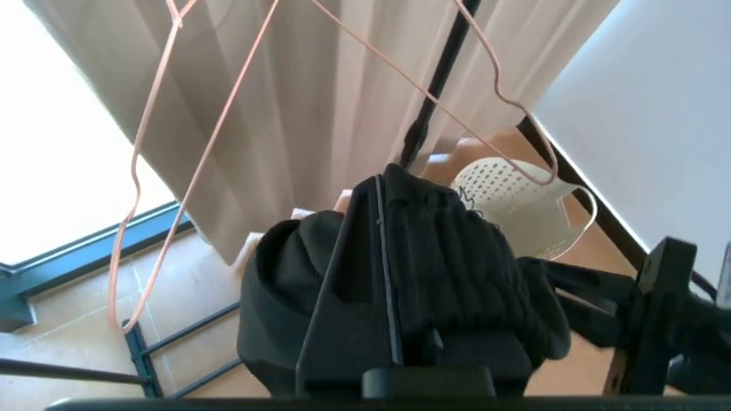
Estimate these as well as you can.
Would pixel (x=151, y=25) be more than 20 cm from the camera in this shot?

Yes.

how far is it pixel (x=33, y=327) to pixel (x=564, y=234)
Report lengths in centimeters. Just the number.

166.3

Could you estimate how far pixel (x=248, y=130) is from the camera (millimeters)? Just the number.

761

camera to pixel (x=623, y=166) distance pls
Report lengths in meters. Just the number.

1.276

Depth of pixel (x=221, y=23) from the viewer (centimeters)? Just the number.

52.8

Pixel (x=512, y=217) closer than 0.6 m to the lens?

No.

